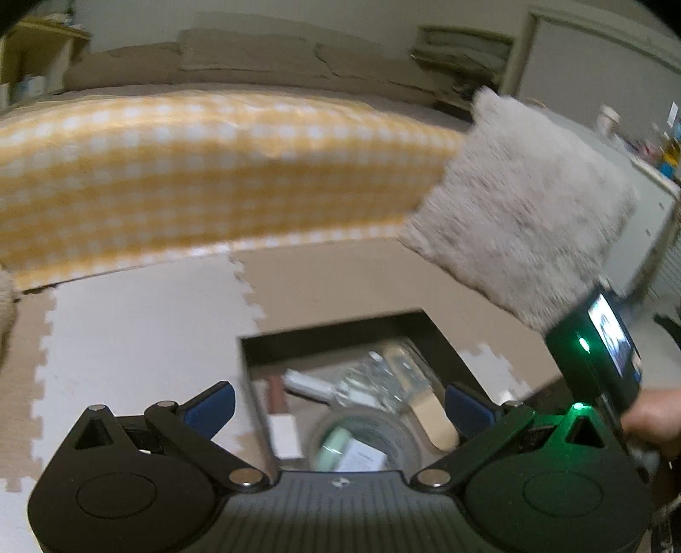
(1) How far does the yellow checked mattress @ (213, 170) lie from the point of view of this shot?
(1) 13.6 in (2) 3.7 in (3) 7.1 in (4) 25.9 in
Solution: (1)
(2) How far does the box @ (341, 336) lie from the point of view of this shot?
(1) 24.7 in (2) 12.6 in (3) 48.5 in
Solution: (2)
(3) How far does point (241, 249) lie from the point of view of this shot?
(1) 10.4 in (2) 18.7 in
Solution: (2)
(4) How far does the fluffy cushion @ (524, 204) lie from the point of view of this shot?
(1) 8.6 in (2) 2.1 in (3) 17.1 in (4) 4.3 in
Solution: (3)
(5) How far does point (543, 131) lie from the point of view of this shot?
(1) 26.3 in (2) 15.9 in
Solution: (2)
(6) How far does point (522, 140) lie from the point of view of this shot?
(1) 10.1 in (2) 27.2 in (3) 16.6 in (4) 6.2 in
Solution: (3)
